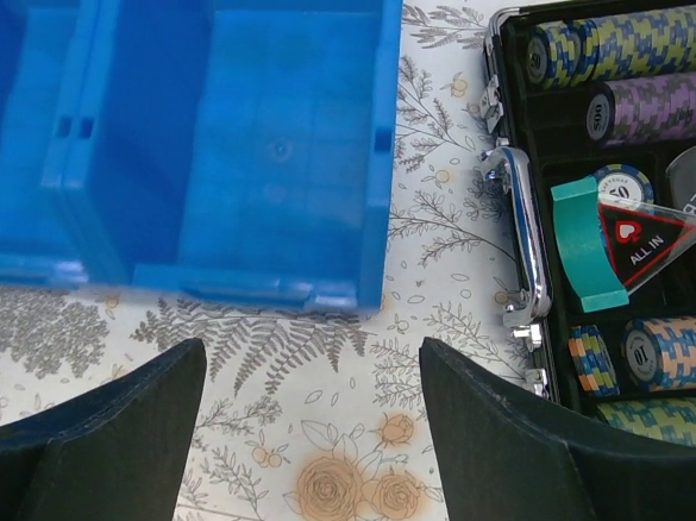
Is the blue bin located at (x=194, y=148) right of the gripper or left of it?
left
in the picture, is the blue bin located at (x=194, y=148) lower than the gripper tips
no
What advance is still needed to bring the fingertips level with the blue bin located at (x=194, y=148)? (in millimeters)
211 mm
